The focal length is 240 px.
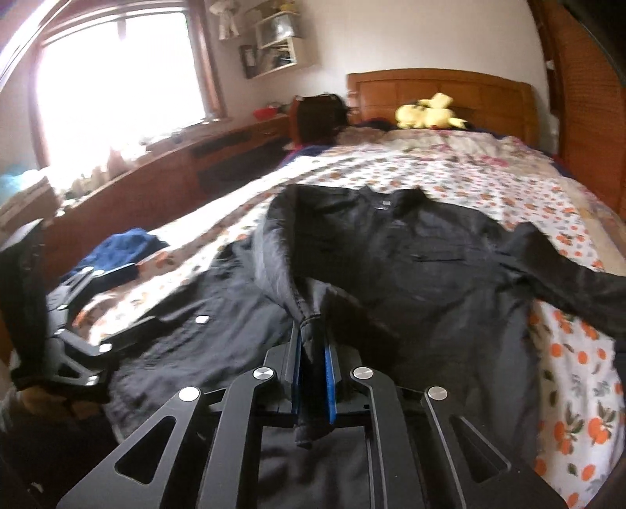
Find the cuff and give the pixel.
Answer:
(311, 332)

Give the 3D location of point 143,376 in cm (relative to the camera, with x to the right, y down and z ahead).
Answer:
(-21.8, 14.1, 22.5)

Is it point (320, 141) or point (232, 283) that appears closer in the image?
point (232, 283)

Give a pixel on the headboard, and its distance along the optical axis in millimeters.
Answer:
[443,87], 1171 millimeters

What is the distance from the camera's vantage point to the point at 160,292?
1.313 ft

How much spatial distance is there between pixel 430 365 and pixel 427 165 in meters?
0.82

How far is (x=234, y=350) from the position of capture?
261 mm

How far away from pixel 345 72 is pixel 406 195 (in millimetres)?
1786

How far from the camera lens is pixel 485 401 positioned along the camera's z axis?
147 mm

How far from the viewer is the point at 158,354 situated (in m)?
0.26

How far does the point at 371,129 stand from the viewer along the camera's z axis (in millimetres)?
1429

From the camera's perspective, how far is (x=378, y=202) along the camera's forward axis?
1.738 ft

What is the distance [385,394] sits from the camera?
67 mm

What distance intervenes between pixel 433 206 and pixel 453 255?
0.581ft

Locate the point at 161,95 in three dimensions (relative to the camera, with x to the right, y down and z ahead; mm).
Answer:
(-1182, -1316, 1225)

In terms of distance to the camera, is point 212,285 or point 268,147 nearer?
point 212,285

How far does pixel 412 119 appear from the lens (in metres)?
1.27

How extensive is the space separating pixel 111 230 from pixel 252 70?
1860 mm

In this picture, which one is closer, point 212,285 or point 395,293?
point 395,293
